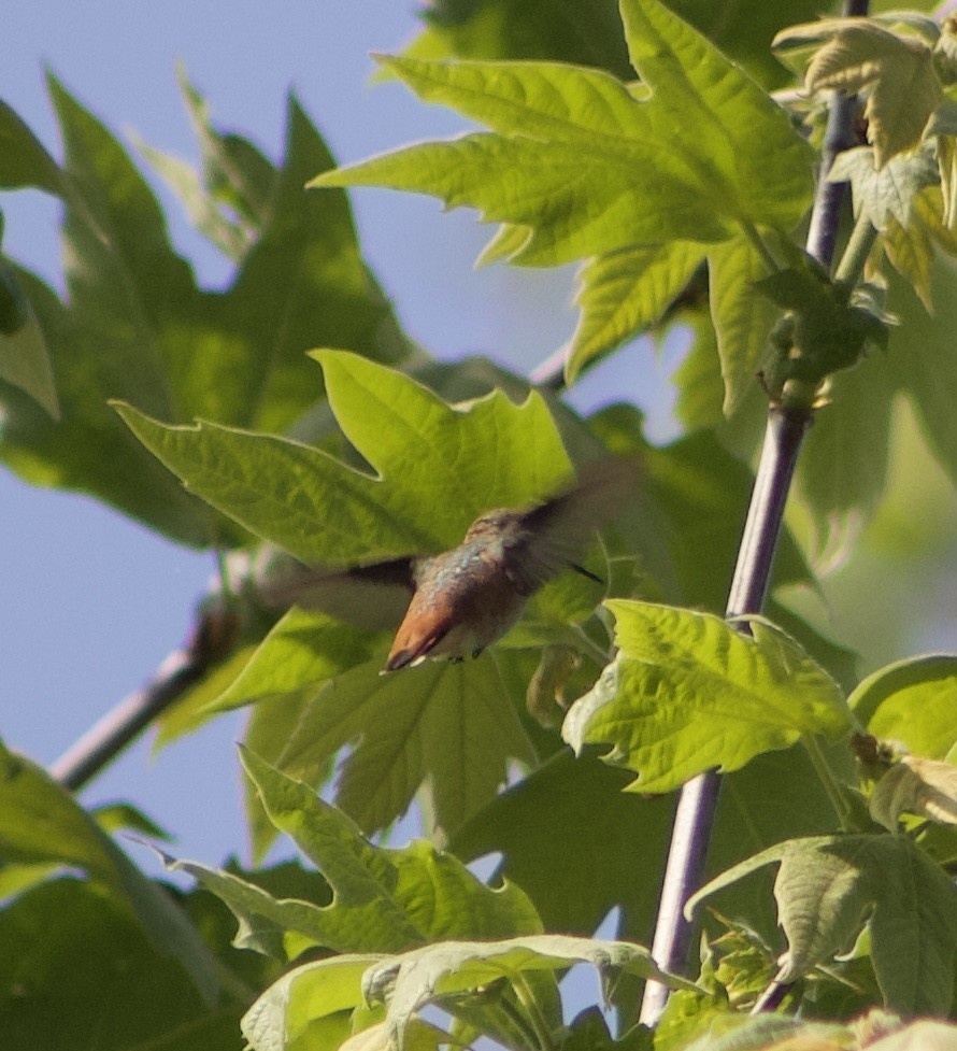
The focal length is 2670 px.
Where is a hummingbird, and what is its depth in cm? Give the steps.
Pixel: (470, 572)
Opposite edges: (267, 598), (634, 479)
Size in the image = sqrt((634 - 267)**2 + (598 - 479)**2) = 386 px
Physical size ~ 10.3 cm
Distance from the camera = focal length * physical size / size in the image = 2670 * 10.3 / 386 = 71.2 cm
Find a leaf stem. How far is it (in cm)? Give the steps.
Pixel: (830, 783)
Opposite edges: (806, 735), (852, 829)
Size in the image = sqrt((852 - 806)**2 + (829 - 735)**2) = 105 px
Physical size ~ 2.4 cm
Distance from the camera = focal length * physical size / size in the image = 2670 * 2.4 / 105 = 61.0 cm
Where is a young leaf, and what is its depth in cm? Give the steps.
Pixel: (393, 448)
Opposite edges: (180, 477), (567, 457)
Size in the image = sqrt((567 - 180)**2 + (477 - 457)**2) = 388 px
Physical size ~ 9.9 cm
Distance from the camera = focal length * physical size / size in the image = 2670 * 9.9 / 388 = 68.1 cm
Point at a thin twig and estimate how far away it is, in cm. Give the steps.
Pixel: (148, 700)
Opposite edges: (60, 782), (234, 616)
Size in the image = sqrt((234 - 60)**2 + (782 - 616)**2) = 240 px
Physical size ~ 7.4 cm
Distance from the camera = focal length * physical size / size in the image = 2670 * 7.4 / 240 = 82.3 cm
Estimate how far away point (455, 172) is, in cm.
67.0
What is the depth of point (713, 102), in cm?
66.3
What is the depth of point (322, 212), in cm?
88.3
